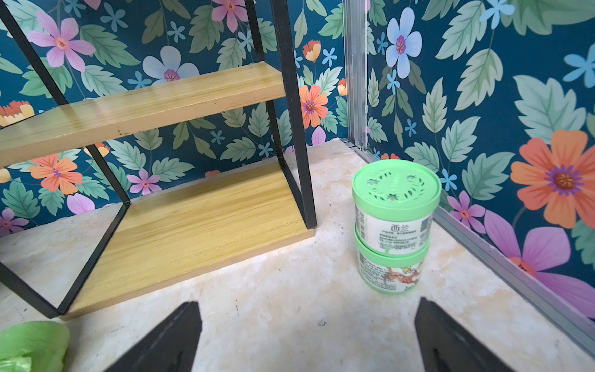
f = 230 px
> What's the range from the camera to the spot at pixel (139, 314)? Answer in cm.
24.7
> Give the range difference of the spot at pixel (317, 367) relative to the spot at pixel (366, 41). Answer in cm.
-24.9
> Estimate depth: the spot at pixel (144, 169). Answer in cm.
46.8
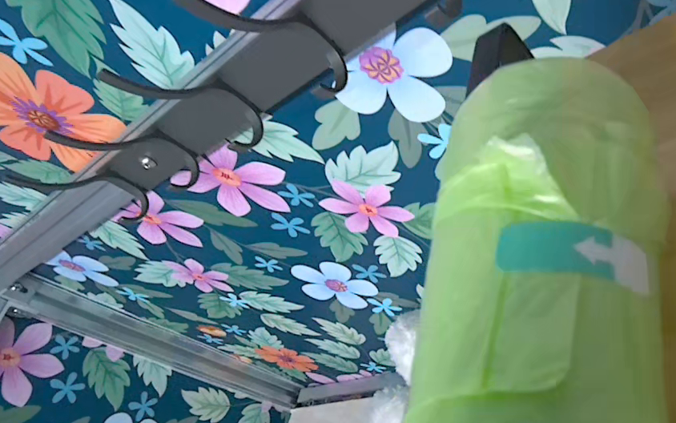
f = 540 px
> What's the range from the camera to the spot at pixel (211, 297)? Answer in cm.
69.5
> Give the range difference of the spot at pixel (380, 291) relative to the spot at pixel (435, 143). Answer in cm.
19.6
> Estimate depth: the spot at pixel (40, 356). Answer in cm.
77.6
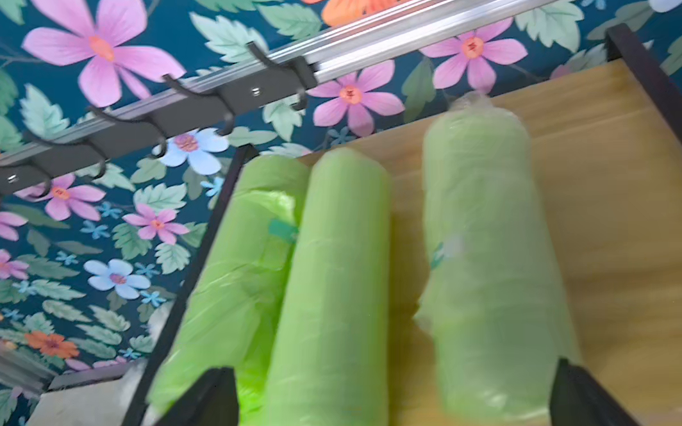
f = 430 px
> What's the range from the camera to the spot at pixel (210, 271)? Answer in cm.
23.8
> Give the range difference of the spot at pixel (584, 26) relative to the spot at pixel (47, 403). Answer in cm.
-52.5
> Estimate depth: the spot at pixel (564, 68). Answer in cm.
36.6
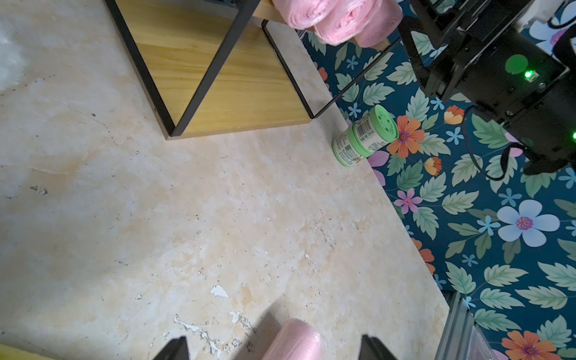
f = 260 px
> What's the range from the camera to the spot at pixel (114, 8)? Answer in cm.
32.9
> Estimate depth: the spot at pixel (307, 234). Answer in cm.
38.9
